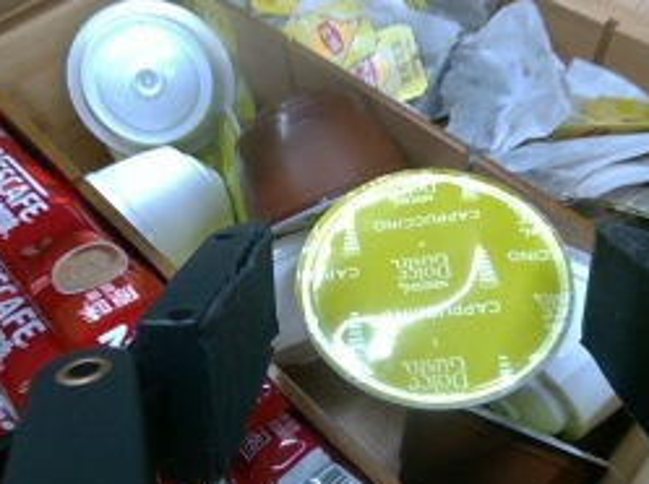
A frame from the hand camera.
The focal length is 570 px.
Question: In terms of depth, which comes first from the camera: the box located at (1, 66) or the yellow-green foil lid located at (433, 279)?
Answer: Looking at the box located at (1, 66) and the yellow-green foil lid located at (433, 279), the camera sits closer to the yellow-green foil lid.

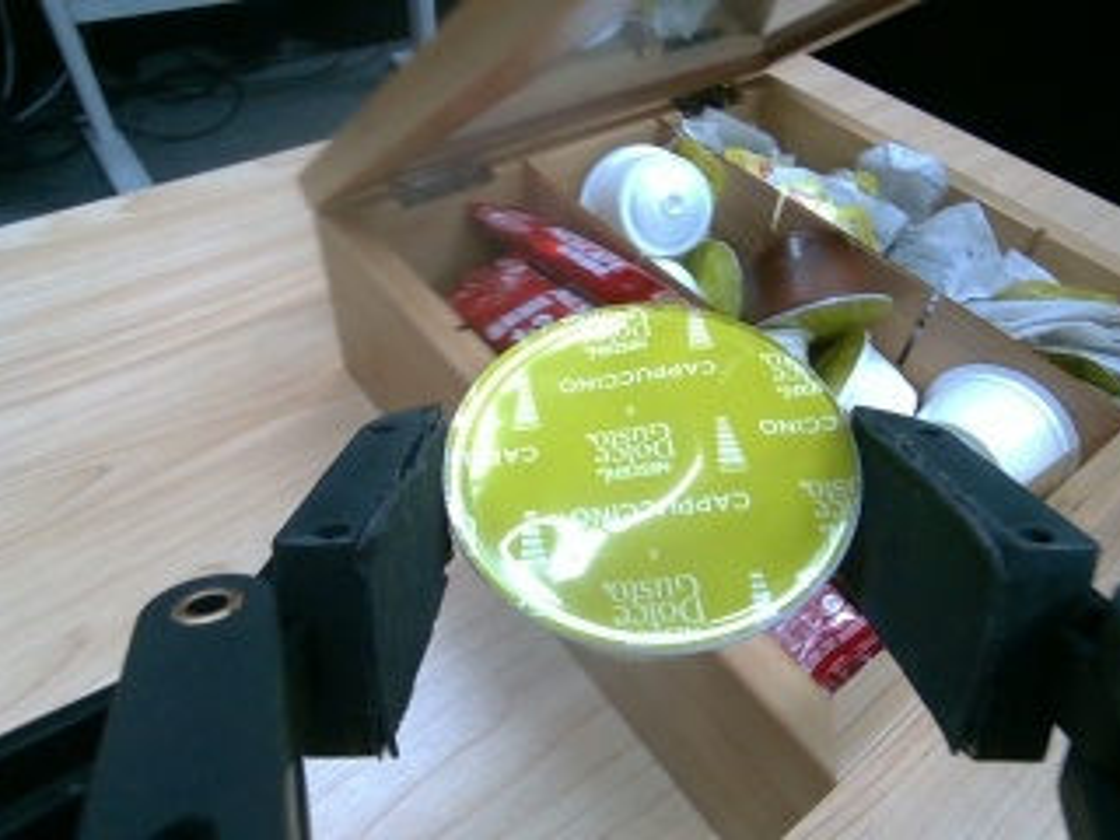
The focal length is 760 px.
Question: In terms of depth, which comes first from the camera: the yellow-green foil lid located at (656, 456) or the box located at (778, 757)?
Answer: Looking at the yellow-green foil lid located at (656, 456) and the box located at (778, 757), the camera sits closer to the yellow-green foil lid.

